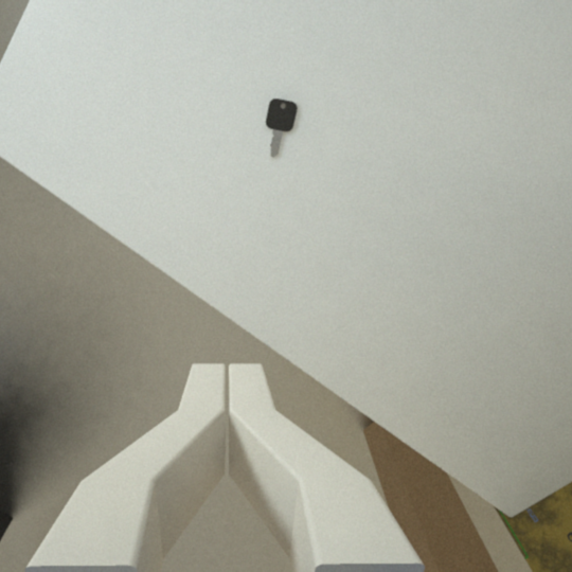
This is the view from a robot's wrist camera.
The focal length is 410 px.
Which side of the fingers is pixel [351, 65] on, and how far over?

9.2 cm right.

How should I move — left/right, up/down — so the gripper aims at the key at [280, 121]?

4.1 cm right, then 5.7 cm up.

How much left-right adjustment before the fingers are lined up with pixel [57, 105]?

13.4 cm left.

